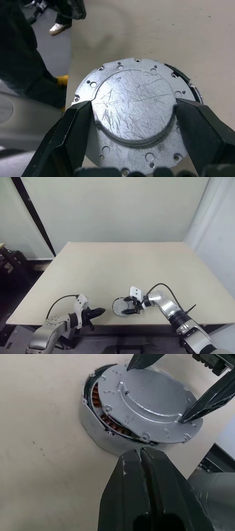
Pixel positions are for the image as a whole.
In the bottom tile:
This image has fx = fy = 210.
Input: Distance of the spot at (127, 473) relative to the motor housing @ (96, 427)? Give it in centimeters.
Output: Roughly 9.2 cm
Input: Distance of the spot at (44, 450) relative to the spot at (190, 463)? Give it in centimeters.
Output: Roughly 12.7 cm
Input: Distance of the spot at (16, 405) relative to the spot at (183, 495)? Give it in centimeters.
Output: Roughly 15.0 cm
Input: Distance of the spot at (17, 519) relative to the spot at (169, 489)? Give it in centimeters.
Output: Roughly 10.6 cm
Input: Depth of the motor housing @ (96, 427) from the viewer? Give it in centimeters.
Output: Roughly 16.1 cm
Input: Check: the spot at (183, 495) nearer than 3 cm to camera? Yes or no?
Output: No
